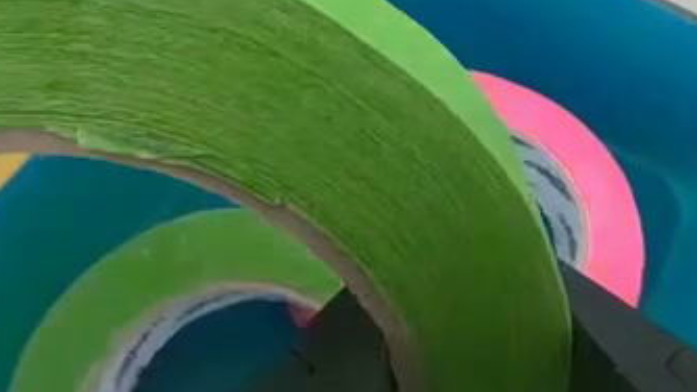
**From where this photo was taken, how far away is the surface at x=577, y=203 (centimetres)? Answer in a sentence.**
The distance from the camera to the surface at x=577, y=203 is 22.1 cm.

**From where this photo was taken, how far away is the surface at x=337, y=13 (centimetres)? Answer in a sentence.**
The distance from the camera to the surface at x=337, y=13 is 6.7 cm.

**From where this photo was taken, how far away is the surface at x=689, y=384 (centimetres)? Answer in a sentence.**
The distance from the camera to the surface at x=689, y=384 is 6.4 cm.

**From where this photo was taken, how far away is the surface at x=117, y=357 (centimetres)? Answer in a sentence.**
The distance from the camera to the surface at x=117, y=357 is 18.2 cm.

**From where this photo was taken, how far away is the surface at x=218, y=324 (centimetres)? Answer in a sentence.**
The distance from the camera to the surface at x=218, y=324 is 20.3 cm.

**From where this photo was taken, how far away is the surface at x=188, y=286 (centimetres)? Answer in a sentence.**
The distance from the camera to the surface at x=188, y=286 is 18.2 cm.

